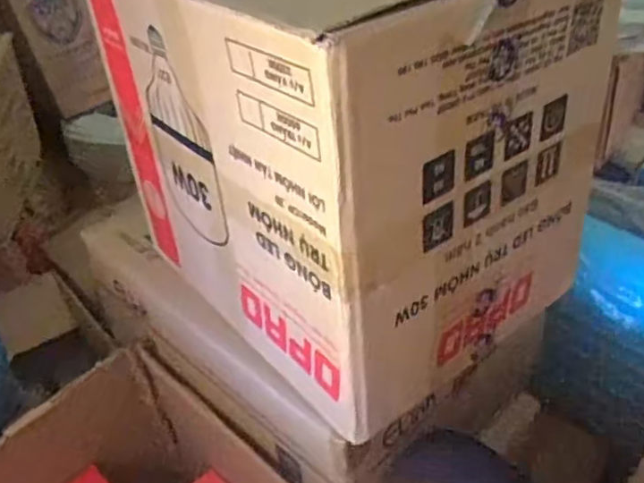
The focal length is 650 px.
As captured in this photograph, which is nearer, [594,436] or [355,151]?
[355,151]

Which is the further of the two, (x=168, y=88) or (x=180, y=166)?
(x=180, y=166)

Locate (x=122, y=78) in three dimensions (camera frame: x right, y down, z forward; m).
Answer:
(-0.212, -0.175, 0.688)

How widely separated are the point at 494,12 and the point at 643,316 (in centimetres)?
60.5

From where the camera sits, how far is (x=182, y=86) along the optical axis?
56.3 centimetres

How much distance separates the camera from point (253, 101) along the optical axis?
471 mm

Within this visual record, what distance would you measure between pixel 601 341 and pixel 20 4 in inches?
65.46

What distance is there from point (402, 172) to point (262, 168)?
0.378 feet

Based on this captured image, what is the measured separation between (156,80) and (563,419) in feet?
2.338

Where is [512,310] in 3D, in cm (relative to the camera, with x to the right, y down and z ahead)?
(19.2, 6.9, 65.4)

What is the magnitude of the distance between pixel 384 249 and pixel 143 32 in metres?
0.301

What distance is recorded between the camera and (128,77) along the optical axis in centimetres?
67.6

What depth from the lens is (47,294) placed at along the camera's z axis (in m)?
1.223

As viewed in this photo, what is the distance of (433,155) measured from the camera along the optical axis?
0.473 metres

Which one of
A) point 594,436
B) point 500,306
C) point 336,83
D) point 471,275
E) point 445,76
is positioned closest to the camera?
point 336,83

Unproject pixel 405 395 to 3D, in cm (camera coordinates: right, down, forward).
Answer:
(7.5, 13.7, 59.0)

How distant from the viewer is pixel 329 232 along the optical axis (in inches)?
18.23

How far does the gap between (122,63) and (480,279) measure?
16.60 inches

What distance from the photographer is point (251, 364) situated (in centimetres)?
68.8

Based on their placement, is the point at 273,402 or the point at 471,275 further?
the point at 273,402

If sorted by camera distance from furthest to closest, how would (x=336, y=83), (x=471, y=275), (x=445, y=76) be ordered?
(x=471, y=275) → (x=445, y=76) → (x=336, y=83)

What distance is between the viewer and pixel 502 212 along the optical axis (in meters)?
0.566

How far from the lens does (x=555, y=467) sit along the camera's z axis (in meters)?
0.922
